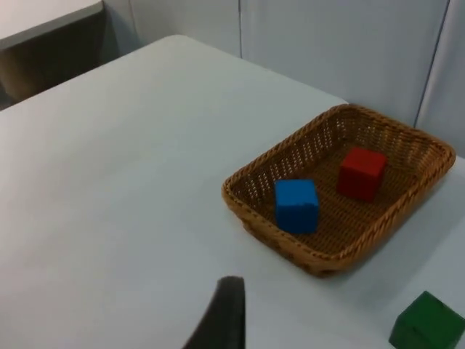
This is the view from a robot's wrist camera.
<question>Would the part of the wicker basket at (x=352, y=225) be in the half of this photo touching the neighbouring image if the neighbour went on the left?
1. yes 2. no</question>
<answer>2.</answer>
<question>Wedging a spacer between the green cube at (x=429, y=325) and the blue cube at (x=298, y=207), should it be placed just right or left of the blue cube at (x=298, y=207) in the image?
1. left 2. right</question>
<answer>2.</answer>
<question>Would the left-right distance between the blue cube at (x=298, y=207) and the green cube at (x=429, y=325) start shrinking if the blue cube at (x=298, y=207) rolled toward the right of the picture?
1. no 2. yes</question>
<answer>2.</answer>
